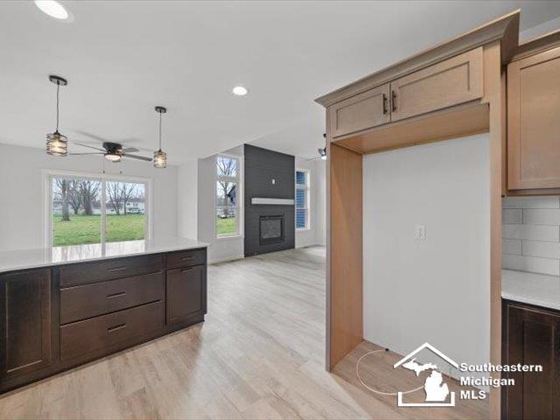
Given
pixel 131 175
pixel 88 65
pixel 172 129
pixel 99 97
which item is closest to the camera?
pixel 88 65

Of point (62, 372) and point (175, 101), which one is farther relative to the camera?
point (175, 101)

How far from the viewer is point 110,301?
2258 mm

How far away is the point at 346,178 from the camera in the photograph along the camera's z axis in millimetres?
2301

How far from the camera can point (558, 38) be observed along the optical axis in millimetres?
1308

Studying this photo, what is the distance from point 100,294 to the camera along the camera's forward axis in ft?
7.23

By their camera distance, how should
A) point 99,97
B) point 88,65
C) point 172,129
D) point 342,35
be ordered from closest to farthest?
1. point 342,35
2. point 88,65
3. point 99,97
4. point 172,129

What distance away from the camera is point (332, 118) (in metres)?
2.05

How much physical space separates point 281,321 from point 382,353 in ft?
3.78

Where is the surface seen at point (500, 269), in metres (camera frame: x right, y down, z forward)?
(1.16, 0.31, 1.33)

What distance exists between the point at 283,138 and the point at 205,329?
4.60 metres

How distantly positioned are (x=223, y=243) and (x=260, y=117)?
373 centimetres

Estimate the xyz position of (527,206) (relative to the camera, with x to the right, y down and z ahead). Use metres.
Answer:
(1.68, -0.03, 1.72)

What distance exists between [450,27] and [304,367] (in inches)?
108

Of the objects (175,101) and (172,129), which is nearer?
(175,101)

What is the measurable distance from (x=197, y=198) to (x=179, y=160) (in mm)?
1011

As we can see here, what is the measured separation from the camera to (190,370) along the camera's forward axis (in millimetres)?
2104

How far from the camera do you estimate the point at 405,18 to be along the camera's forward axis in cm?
159

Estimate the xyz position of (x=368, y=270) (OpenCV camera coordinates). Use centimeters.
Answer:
(88, 60, 250)

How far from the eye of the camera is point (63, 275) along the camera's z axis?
2027mm

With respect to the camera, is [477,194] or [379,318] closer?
[477,194]

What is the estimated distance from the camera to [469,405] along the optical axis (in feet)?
5.66

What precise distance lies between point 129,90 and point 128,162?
11.8 feet
